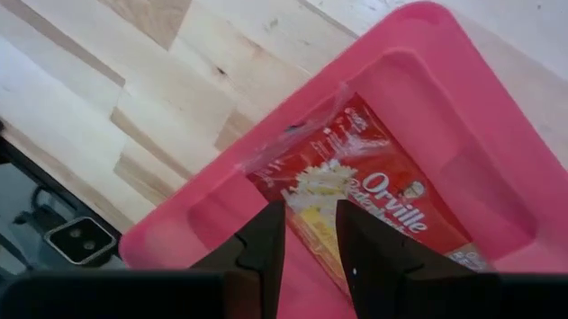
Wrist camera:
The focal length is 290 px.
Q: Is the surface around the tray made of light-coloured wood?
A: Yes, the surface around it looks like pale wood.
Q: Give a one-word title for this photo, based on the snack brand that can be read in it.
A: Orville
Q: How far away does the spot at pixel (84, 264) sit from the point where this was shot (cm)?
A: 25.8 cm
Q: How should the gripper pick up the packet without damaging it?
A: Pinch it gently by an edge
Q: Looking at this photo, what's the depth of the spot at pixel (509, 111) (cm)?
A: 19.3 cm
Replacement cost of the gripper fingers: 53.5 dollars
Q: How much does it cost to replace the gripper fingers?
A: Replacing the gripper fingers costs 53.5 dollars.
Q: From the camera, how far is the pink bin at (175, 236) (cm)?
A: 28.5 cm
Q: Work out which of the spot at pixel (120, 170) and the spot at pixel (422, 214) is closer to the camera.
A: the spot at pixel (422, 214)
